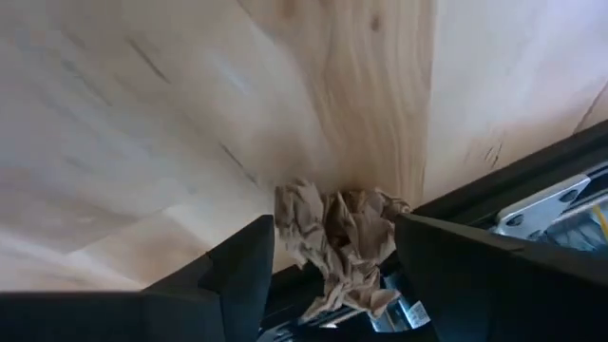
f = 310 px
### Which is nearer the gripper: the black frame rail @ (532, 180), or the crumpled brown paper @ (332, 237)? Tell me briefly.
That's the crumpled brown paper.

